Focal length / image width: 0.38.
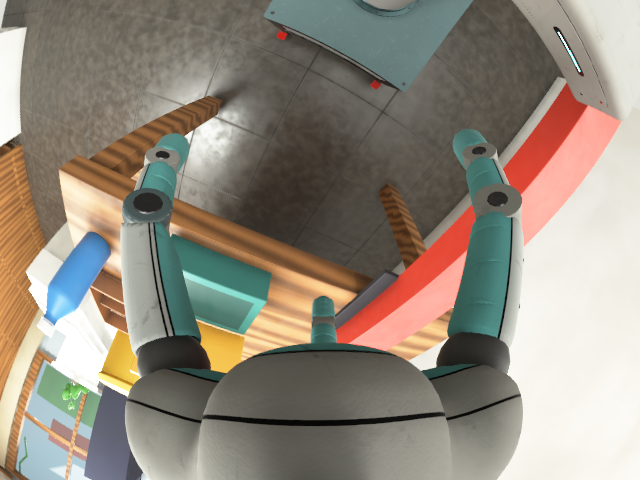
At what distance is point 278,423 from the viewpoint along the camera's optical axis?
0.022m

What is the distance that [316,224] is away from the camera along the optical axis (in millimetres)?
1290

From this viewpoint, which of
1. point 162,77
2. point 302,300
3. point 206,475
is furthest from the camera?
point 162,77

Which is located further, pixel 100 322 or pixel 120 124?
pixel 100 322

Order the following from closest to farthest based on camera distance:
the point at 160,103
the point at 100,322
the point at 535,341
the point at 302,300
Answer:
the point at 302,300 < the point at 535,341 < the point at 160,103 < the point at 100,322

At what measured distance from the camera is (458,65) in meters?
0.731

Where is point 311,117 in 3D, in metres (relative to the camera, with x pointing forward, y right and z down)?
(0.925, -0.035, -0.505)

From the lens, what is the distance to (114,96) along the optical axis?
2.467ft

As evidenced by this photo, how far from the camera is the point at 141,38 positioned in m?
0.602

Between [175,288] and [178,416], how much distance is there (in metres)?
0.040

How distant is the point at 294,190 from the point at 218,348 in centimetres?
88.2

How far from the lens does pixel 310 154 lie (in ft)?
3.399

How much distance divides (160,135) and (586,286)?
1.355 meters

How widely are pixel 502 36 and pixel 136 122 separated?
1750 mm

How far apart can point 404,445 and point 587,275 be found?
0.990m

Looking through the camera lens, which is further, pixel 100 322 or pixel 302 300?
pixel 100 322

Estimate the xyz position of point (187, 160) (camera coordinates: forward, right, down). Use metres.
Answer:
(1.027, -0.642, -0.385)

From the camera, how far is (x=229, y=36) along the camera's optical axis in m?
0.677

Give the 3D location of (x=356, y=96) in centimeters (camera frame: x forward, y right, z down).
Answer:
(86.4, 14.7, -57.7)

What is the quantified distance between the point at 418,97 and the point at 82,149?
5.977ft

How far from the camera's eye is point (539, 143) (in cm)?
21.0

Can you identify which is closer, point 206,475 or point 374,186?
point 206,475

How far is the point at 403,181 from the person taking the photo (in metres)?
1.118
